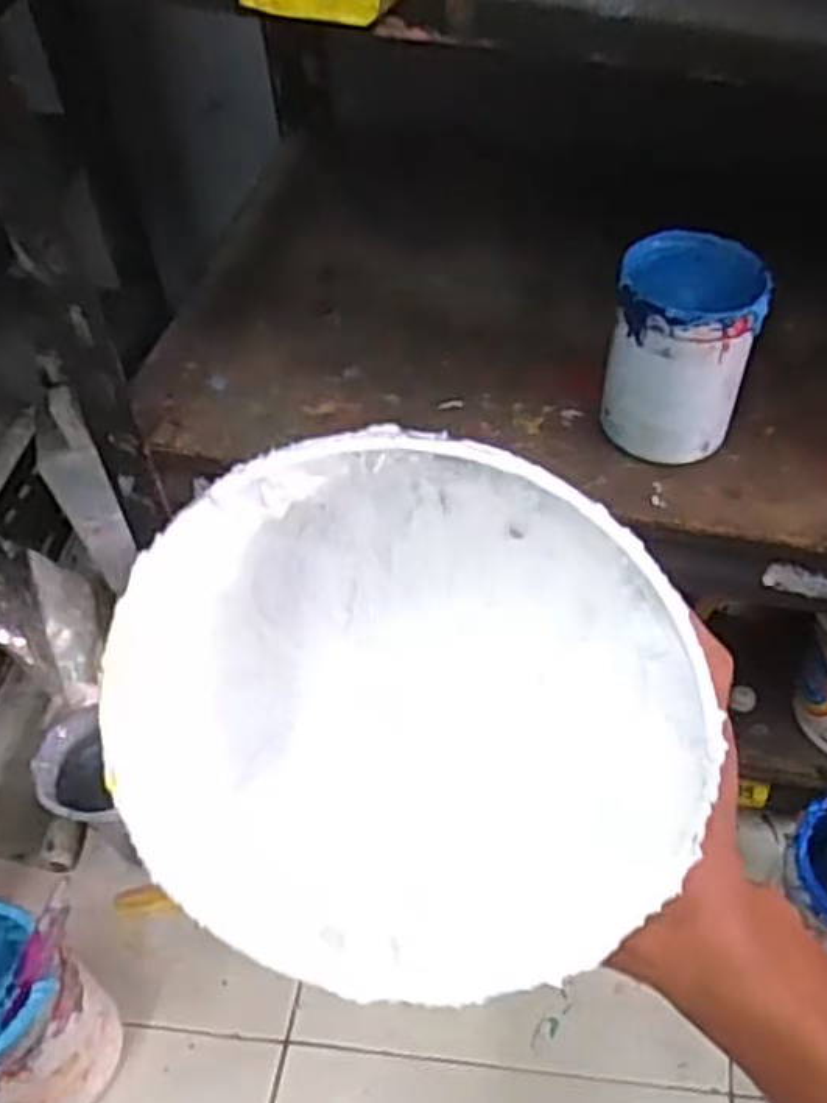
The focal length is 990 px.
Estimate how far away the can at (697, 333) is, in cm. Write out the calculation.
Opposite edges: (712, 234), (636, 459)
True size ~ 12.5 cm
Apparent size = sqrt((712 - 636)**2 + (459 - 234)**2) = 237 px
Distance from the camera = focal length * true size / apparent size = 990 * 12.5 / 237 = 52.2 cm
